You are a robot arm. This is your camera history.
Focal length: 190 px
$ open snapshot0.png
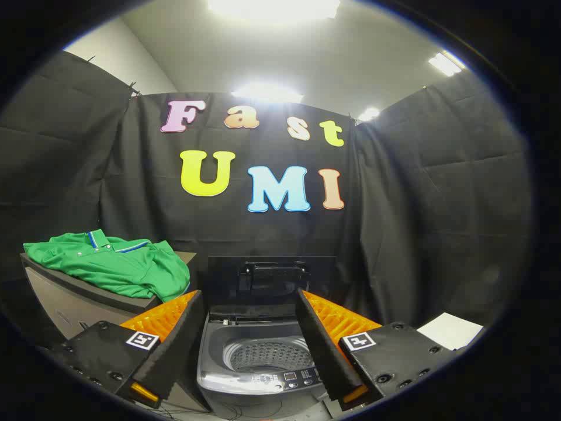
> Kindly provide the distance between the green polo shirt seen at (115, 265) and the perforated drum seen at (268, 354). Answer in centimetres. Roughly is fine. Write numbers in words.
fifty-three centimetres
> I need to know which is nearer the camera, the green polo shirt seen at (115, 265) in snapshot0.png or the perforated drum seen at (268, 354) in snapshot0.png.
the green polo shirt
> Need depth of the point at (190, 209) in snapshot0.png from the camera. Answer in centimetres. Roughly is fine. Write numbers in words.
ninety-six centimetres
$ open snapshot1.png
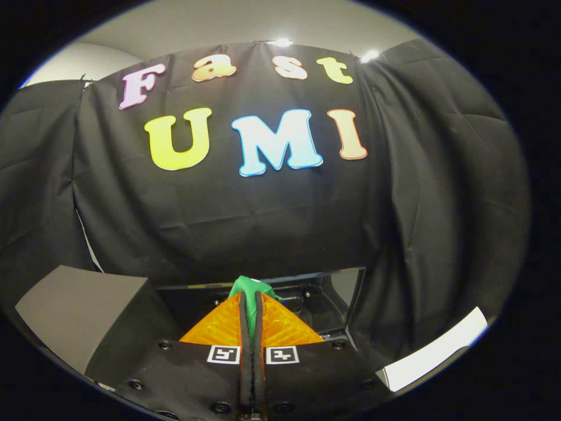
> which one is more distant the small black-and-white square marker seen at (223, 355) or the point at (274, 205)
the point at (274, 205)
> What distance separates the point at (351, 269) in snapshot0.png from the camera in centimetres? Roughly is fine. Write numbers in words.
one hundred twenty-two centimetres
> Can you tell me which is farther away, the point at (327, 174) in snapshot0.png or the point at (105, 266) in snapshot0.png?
the point at (327, 174) in snapshot0.png
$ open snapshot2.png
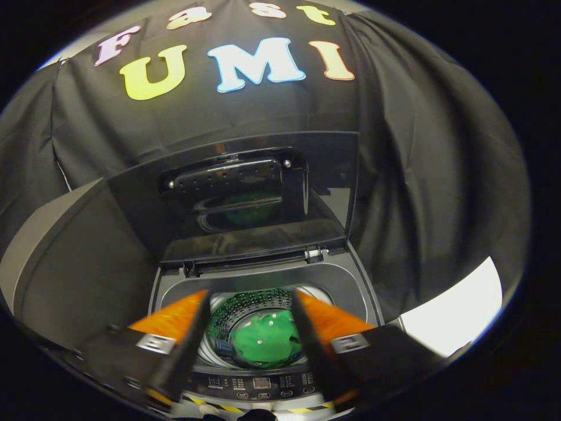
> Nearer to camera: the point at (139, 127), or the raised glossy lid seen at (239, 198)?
the raised glossy lid seen at (239, 198)
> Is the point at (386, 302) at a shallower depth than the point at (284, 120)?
no
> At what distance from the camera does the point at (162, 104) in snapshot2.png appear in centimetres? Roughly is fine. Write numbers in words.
fifty-six centimetres
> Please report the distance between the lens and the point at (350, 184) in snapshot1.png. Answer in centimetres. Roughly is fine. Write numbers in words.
ninety centimetres
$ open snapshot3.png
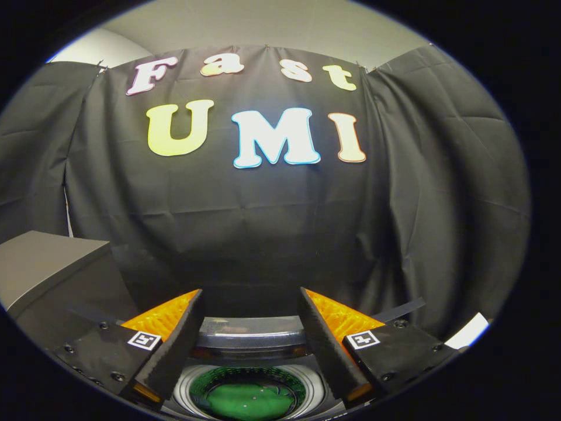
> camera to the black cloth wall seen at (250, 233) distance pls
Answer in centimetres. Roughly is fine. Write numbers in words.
seventy-seven centimetres
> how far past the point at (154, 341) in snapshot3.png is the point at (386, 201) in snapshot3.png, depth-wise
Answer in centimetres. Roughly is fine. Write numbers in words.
seventy-eight centimetres
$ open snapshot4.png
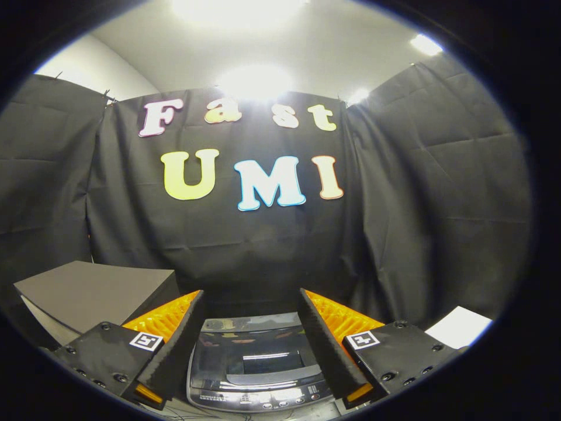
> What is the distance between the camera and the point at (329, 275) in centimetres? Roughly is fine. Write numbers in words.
one hundred nine centimetres
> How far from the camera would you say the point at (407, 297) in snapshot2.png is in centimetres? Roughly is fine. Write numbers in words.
seventy-five centimetres
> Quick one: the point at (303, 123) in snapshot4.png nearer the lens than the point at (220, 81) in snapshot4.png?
yes
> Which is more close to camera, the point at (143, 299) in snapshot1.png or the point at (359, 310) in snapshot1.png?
the point at (143, 299) in snapshot1.png
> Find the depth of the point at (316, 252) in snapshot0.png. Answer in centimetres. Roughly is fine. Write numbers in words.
one hundred fifteen centimetres
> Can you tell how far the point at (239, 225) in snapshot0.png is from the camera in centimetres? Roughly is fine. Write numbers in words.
one hundred three centimetres
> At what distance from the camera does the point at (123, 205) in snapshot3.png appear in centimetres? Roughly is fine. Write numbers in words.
sixty-five centimetres
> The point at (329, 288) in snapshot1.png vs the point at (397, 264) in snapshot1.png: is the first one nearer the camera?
yes
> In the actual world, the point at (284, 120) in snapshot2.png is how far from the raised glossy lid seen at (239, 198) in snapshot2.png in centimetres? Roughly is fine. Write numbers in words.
sixty-one centimetres
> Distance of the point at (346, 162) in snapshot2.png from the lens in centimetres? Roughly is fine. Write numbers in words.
twenty-six centimetres
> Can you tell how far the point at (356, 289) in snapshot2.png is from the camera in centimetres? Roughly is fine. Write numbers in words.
twenty-four centimetres
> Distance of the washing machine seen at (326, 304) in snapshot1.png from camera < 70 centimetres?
yes
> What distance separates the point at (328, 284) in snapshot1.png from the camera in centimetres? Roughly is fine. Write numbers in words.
thirty centimetres
